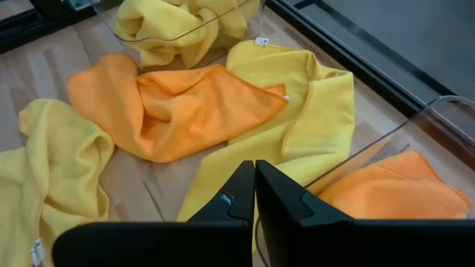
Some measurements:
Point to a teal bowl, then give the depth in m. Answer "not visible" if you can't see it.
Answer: not visible
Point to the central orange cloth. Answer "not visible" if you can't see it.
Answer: (174,107)
